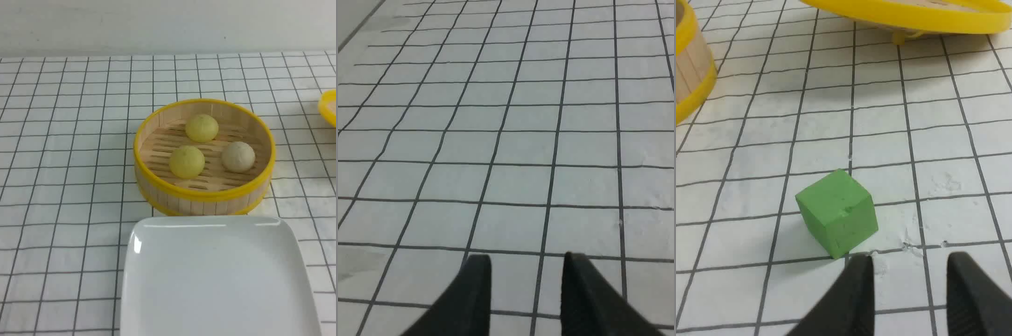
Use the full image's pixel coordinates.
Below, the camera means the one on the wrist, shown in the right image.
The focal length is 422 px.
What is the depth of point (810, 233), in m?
0.276
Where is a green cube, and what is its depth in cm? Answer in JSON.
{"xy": [837, 213], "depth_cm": 24.0}
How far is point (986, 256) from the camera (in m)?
0.252
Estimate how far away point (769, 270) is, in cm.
25.9
